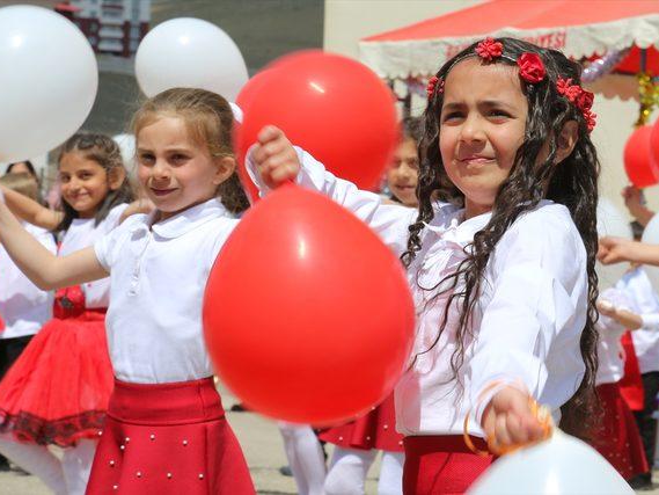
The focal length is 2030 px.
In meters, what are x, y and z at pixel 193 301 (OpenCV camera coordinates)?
(-0.35, 0.14, 5.18)

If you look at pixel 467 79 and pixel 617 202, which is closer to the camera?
pixel 467 79

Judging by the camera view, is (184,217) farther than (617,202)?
No

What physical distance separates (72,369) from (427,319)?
4.30 meters

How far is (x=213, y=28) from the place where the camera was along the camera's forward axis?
7762 millimetres

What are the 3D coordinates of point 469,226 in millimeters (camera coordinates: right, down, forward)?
(262, -39, 3785)

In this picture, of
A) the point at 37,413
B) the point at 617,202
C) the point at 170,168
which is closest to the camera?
the point at 170,168

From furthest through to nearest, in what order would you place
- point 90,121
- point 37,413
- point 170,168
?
point 90,121, point 37,413, point 170,168

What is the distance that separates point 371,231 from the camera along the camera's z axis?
3195mm

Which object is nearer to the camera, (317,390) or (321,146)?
(317,390)

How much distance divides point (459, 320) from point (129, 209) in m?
3.20

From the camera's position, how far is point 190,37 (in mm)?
7433

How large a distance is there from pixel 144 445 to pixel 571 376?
173cm

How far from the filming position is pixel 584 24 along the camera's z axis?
36.0ft

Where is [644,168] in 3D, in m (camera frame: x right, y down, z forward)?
(1.78, -0.45, 11.47)

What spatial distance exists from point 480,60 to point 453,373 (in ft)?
1.96

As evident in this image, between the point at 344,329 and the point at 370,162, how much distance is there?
4.66 ft

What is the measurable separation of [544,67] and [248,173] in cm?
59

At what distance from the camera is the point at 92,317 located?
814 cm

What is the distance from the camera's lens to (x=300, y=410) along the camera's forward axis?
2.98 meters

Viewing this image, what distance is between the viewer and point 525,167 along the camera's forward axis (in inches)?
145

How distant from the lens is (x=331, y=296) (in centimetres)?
291

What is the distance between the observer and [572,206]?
3.88 meters
